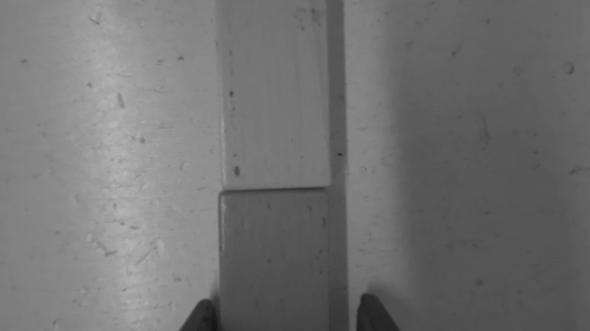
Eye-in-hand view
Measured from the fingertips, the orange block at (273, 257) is 0.024 m away.
